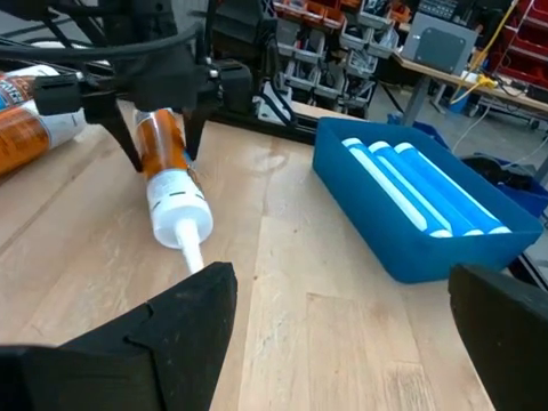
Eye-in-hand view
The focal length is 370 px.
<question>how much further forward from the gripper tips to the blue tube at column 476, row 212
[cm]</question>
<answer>30.2 centimeters</answer>
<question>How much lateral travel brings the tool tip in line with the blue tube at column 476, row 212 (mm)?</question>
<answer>185 millimeters right</answer>
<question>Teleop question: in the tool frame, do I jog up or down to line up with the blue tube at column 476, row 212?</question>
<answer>down</answer>
